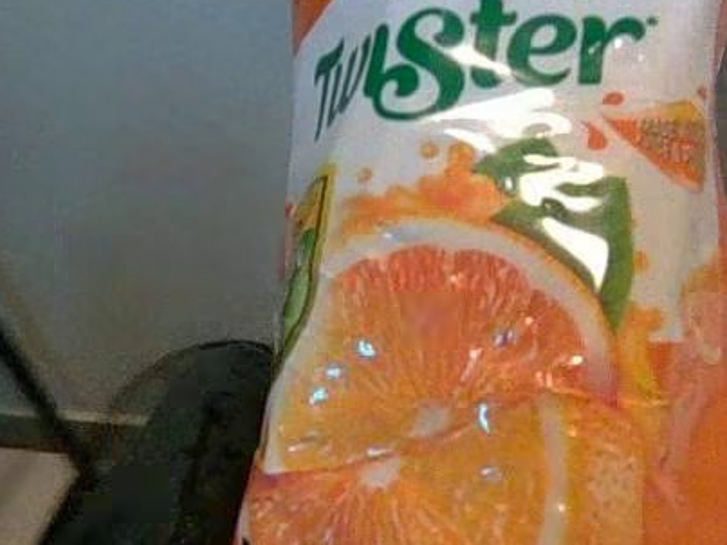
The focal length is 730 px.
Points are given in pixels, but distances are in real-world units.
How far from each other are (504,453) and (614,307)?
1.6cm

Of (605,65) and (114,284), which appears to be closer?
(605,65)

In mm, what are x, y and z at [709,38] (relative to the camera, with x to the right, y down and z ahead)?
(33, -22, 68)

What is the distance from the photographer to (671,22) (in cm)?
6.7

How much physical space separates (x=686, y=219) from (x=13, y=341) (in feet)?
3.247

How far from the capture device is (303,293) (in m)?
0.067

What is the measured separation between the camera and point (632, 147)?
64mm

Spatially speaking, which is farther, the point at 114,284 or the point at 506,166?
the point at 114,284

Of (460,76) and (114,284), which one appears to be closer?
(460,76)

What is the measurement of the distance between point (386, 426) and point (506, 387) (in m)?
0.010

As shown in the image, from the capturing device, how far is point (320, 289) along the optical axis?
6.6 centimetres

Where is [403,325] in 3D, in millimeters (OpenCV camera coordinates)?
(3, 5, 62)

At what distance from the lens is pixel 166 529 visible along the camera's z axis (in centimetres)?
6.0

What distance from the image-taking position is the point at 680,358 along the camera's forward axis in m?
0.061

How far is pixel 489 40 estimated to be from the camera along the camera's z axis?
0.220 ft

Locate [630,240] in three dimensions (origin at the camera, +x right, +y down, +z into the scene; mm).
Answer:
(23, -3, 62)

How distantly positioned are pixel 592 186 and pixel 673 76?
0.045 feet

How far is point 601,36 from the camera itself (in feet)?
0.219

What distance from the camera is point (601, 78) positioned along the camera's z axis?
6.6 centimetres

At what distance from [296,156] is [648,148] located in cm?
3.4

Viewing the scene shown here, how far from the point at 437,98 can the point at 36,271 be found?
90.2 centimetres
